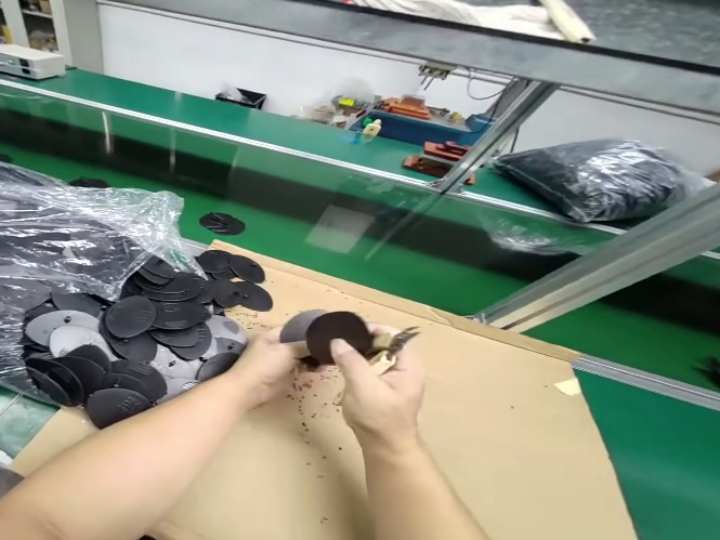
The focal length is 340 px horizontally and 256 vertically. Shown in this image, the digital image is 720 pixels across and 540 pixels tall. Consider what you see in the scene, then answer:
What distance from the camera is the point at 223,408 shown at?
28.6cm

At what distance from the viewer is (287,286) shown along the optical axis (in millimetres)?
524

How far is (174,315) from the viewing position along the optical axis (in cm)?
33.9

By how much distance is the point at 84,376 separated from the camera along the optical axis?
0.819ft

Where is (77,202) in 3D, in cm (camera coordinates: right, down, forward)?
(-28.5, -10.1, 28.5)

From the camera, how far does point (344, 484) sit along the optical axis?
33.9cm

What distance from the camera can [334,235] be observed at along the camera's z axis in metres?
1.693

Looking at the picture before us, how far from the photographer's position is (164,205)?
33.9cm

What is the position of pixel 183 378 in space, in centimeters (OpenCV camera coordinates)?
(-17.6, 15.6, 32.4)

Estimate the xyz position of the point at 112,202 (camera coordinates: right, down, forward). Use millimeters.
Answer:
(-256, -103, 308)

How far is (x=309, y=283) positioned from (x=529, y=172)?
987mm

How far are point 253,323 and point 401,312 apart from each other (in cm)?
23.6

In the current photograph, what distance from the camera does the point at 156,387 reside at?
29.6 cm

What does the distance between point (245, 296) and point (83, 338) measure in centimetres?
22.6

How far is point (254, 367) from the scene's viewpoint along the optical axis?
322mm
